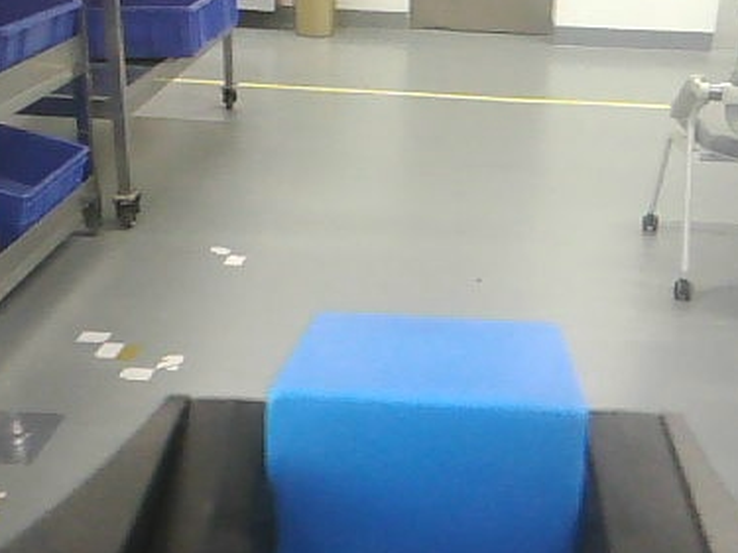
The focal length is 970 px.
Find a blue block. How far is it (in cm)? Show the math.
Pixel: (426, 437)
Edge pixels: (277, 493), (579, 510)
Size in the image = √((579 − 277)² + (510 − 493)²) = 302 px
Actual size ≈ 3.0 cm
Distance from the camera = focal length × actual size / size in the image = 970 × 3.0 / 302 = 9.6 cm
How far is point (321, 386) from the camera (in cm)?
9.6
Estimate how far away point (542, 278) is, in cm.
261.6
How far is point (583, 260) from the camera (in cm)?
272.2
